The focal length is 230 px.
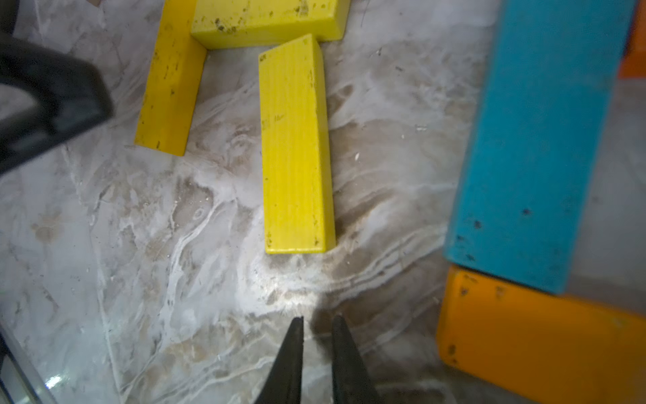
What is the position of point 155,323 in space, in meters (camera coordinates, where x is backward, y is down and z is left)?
(-0.142, 0.072, 0.103)

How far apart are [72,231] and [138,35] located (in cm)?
15.8

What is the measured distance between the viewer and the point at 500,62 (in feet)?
0.235

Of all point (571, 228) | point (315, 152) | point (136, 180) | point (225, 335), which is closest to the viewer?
point (571, 228)

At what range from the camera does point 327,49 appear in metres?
0.111

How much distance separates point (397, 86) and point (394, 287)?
79 mm

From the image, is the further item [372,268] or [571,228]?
[372,268]

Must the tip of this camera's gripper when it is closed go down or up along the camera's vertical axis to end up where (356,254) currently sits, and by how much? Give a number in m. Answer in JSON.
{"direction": "up", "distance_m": 0.029}

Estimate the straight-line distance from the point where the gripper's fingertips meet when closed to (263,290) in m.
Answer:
0.035

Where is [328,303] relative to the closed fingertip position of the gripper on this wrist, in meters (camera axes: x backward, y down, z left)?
(-0.006, -0.008, -0.004)

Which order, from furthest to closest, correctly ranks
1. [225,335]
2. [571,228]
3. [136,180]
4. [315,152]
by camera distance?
1. [136,180]
2. [225,335]
3. [315,152]
4. [571,228]

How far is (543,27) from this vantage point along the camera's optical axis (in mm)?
68

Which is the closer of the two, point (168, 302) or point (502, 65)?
point (502, 65)

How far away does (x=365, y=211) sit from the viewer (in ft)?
0.322

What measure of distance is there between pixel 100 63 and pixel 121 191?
0.113m

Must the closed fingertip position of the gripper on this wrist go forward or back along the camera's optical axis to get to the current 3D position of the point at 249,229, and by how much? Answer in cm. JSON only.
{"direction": "forward", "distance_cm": 2.5}

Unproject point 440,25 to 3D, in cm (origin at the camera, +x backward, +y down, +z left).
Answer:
(-9.3, -6.7, -5.0)

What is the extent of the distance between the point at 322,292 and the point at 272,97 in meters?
0.086

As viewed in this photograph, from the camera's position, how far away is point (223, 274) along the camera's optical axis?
0.125 m

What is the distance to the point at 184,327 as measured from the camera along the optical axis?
0.133 m

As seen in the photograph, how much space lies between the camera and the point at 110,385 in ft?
0.507

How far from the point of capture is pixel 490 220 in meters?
0.069

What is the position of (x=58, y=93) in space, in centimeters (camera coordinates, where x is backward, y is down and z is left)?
(-6.2, -2.8, 7.2)

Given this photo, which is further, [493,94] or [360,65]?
[360,65]

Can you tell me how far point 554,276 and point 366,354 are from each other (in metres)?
0.068

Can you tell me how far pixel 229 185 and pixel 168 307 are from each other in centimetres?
8.2

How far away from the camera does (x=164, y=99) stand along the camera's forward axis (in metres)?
0.133
